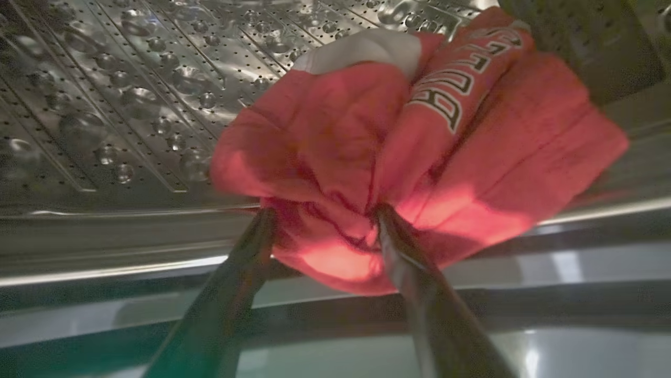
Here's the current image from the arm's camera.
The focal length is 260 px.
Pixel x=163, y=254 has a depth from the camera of 14 cm.
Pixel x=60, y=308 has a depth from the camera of 12 cm.
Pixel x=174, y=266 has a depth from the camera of 14 cm.
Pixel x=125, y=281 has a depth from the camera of 13 cm.
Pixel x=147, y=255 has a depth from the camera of 14 cm.
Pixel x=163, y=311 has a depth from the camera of 13 cm.
